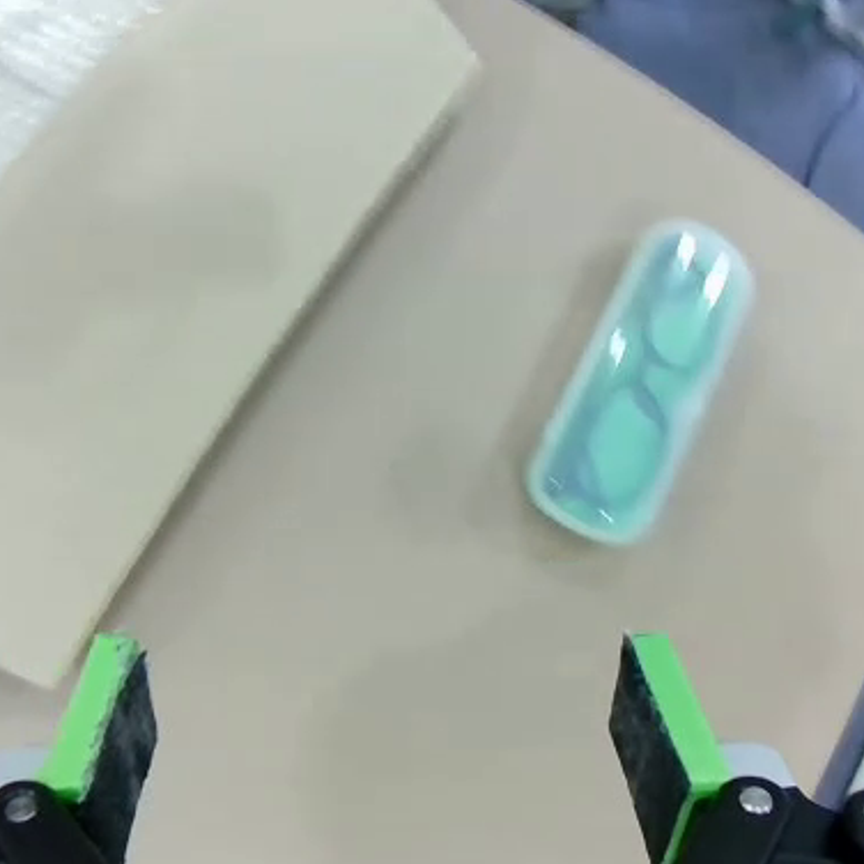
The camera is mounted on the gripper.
Do you know how wide the case is? Measure in centimeters.

6.3 cm

